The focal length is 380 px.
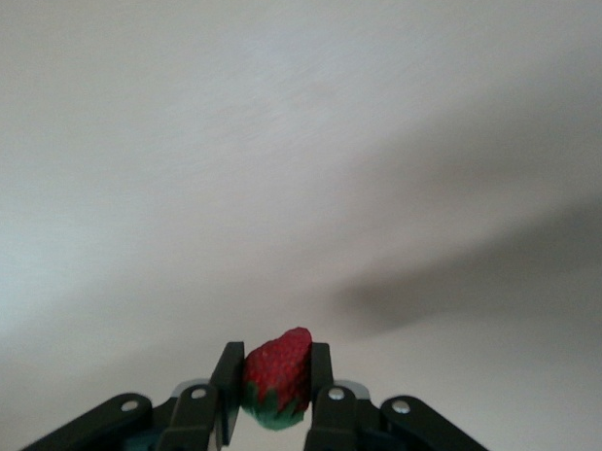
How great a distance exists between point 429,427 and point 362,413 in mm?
21

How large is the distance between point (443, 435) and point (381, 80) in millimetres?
156

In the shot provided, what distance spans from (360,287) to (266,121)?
4.25 inches

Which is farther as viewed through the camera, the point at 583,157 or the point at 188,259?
the point at 188,259

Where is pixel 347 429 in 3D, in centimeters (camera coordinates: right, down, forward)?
(1.2, 5.3, 9.8)

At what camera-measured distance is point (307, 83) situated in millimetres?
197

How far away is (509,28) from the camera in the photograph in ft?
0.546

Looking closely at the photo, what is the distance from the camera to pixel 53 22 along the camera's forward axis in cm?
23.0

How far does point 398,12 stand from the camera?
0.177 metres

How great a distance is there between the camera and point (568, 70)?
0.164m

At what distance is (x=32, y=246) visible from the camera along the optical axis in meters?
0.283

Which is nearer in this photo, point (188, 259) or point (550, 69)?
point (550, 69)

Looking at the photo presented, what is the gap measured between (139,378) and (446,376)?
223 millimetres

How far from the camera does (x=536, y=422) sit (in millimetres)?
208

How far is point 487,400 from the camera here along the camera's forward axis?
0.213 meters

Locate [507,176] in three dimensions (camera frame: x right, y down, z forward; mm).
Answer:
(100, -24, 182)

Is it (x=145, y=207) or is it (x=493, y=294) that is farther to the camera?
(x=145, y=207)

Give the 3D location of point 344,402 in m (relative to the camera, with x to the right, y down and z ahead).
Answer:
(0.013, 0.054, 0.113)

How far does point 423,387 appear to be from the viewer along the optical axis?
22.2 cm

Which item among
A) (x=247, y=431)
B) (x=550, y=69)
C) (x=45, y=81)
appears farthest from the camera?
(x=247, y=431)

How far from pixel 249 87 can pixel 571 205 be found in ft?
0.568

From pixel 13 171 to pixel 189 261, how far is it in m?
0.149

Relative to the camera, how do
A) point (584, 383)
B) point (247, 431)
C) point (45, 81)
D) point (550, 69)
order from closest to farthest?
1. point (550, 69)
2. point (584, 383)
3. point (45, 81)
4. point (247, 431)
